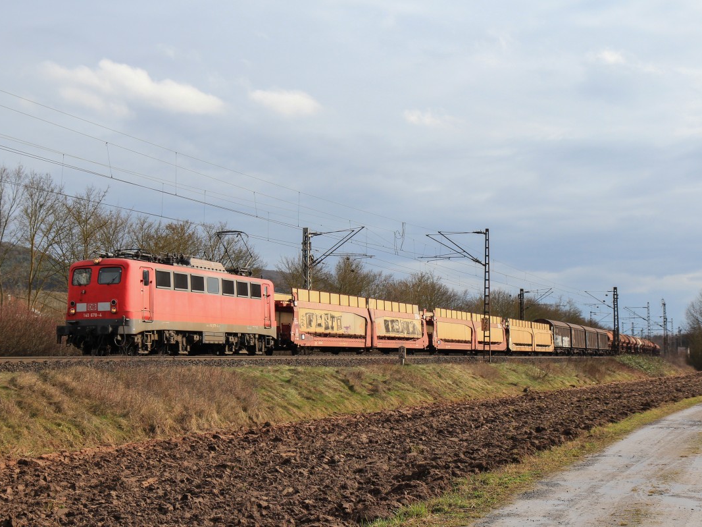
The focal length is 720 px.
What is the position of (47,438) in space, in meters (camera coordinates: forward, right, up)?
(13.23, -5.60, -3.22)

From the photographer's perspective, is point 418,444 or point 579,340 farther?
point 579,340

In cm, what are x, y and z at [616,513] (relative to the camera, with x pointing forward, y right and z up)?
(889, 325, -307)

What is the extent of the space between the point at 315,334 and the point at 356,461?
2201cm

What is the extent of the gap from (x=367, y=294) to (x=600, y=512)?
192 feet

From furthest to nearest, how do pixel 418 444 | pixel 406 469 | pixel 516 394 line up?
pixel 516 394
pixel 418 444
pixel 406 469

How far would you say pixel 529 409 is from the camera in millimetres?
25239

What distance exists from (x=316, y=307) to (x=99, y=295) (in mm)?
14429

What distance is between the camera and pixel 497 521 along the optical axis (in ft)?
28.7

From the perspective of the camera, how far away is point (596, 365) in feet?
166

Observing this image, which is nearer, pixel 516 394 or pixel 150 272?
pixel 150 272

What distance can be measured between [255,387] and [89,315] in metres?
7.29

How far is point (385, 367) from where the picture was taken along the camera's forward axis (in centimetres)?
2808

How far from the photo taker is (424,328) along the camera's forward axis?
4852 centimetres

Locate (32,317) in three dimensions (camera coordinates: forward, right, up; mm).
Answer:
(29939, -13276, -2237)

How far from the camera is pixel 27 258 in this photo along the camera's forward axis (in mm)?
41523

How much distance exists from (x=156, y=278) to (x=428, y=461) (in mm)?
13594

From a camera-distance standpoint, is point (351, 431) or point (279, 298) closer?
point (351, 431)

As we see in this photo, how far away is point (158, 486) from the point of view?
1162 cm

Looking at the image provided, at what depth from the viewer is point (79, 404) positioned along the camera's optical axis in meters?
14.7

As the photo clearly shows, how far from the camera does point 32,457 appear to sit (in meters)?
12.6

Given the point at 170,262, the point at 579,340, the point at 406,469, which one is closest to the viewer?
the point at 406,469

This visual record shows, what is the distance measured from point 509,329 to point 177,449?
48565 mm
